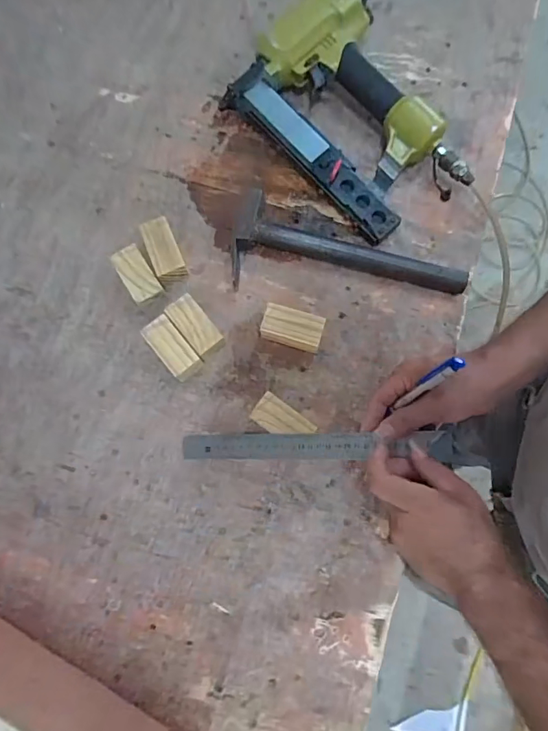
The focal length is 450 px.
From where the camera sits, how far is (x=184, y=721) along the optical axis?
482 millimetres

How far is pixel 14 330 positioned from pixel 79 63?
381 millimetres

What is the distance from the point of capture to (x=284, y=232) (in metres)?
0.564

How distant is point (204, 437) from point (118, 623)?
22.3cm

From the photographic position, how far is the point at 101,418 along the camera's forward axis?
1.793ft

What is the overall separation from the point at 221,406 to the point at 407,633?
970 mm

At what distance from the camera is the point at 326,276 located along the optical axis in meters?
0.580

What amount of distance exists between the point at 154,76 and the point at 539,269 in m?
1.219

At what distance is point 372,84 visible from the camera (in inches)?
23.47

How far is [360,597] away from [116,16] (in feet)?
2.758

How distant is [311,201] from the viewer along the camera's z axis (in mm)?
594

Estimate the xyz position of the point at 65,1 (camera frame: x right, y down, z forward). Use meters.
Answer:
(-0.301, -0.526, 0.655)

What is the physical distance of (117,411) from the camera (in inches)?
21.56

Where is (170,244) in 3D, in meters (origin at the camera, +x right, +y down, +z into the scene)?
(-0.125, -0.145, 0.543)

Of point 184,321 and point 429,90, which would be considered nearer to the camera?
point 184,321

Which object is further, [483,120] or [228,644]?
[483,120]

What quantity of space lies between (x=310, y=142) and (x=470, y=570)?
1.702 feet

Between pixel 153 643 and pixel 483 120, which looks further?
pixel 483 120

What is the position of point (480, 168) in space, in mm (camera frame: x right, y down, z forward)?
(275, -262, 603)

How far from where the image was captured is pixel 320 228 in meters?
0.596

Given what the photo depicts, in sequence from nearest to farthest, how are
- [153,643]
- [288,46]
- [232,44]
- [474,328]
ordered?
[153,643]
[288,46]
[232,44]
[474,328]

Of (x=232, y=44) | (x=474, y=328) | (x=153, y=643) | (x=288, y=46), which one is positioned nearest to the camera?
(x=153, y=643)

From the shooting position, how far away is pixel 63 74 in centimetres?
61.9
